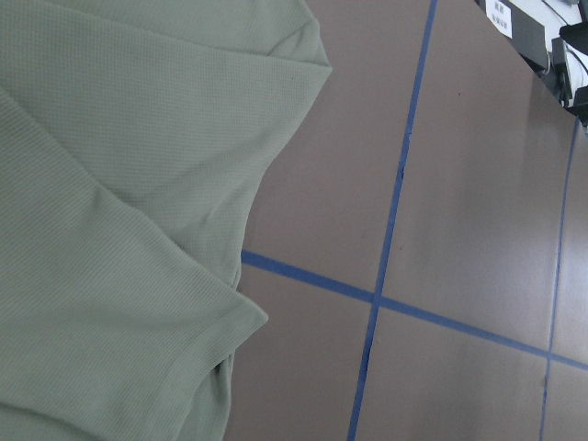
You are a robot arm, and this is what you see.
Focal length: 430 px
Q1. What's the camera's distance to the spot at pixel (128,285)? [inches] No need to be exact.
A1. 10 in.

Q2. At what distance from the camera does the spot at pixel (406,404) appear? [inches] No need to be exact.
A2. 17 in.

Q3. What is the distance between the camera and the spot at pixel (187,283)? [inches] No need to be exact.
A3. 11 in.

